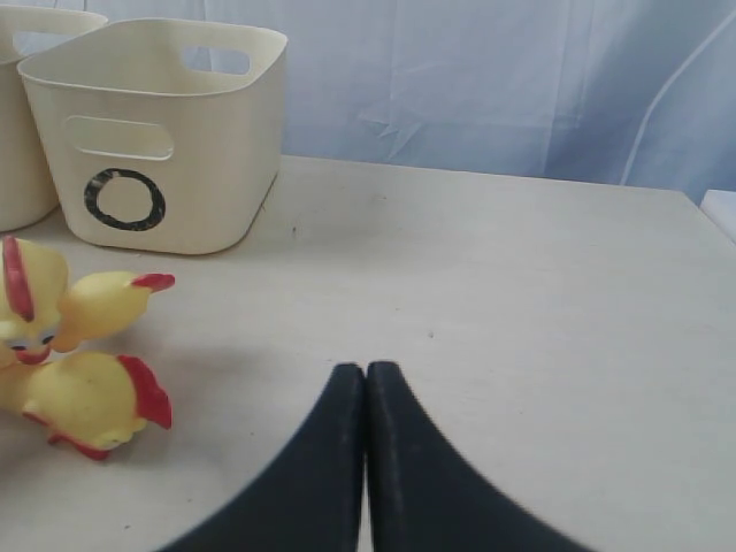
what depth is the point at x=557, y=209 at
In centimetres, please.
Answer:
roughly 61.9 cm
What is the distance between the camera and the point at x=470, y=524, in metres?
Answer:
roughly 0.062 m
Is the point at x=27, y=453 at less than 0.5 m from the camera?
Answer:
yes
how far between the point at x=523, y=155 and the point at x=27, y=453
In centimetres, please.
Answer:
roughly 66.8 cm
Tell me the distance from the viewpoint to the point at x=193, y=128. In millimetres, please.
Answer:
roughly 412 mm
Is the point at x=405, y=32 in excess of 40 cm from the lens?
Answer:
yes
